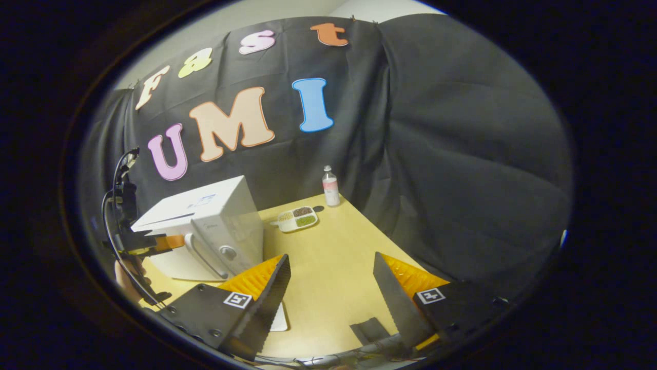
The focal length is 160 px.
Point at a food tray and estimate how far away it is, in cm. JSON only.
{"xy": [297, 218], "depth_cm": 66.0}
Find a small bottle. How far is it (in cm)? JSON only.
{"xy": [330, 186], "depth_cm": 67.2}
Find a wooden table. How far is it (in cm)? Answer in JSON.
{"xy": [333, 267], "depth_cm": 40.6}
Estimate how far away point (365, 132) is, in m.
0.799
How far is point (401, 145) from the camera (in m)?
0.760
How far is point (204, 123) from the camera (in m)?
0.530
